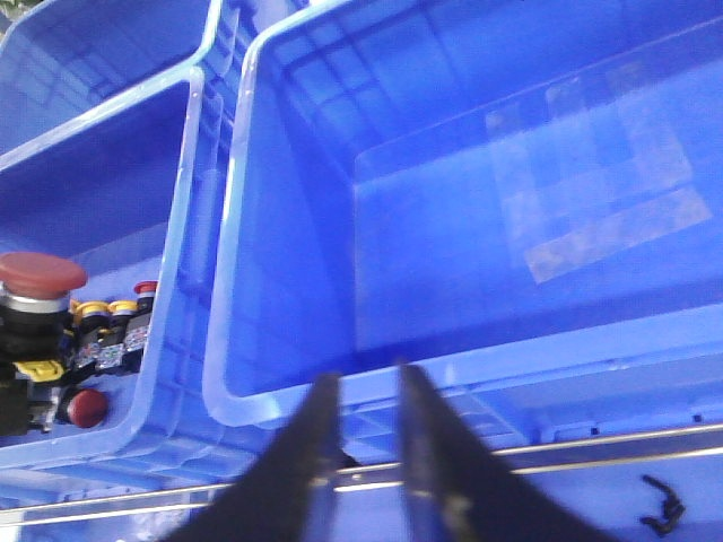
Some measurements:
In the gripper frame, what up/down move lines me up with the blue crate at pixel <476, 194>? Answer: 4.5 centimeters down
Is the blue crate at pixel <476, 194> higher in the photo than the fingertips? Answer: yes
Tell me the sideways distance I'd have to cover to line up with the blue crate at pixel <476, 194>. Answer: 10.0 centimeters to the right
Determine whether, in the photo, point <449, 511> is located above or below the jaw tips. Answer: below
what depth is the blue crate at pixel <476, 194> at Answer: 47.9 centimeters
